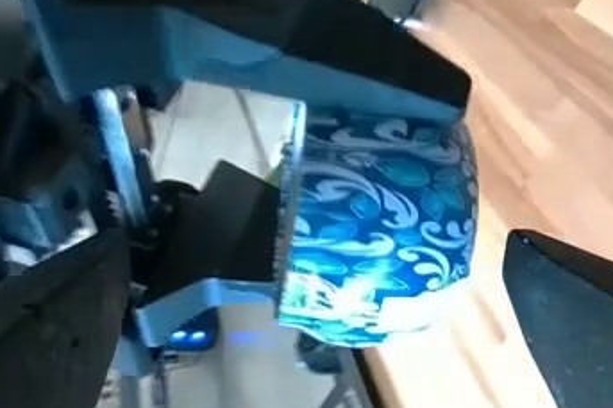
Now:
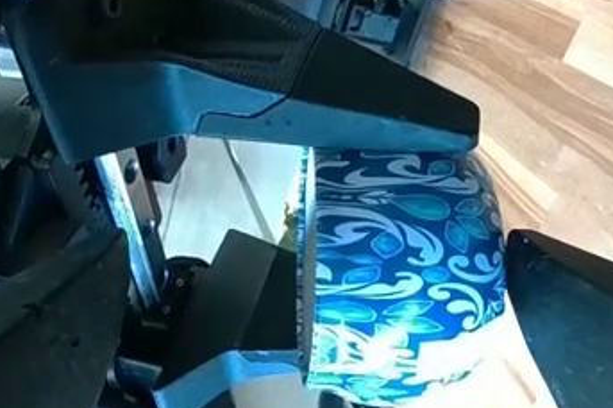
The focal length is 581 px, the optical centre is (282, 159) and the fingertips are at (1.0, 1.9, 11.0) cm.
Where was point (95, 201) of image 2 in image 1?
[89, 128]
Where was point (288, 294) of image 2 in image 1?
[269, 231]
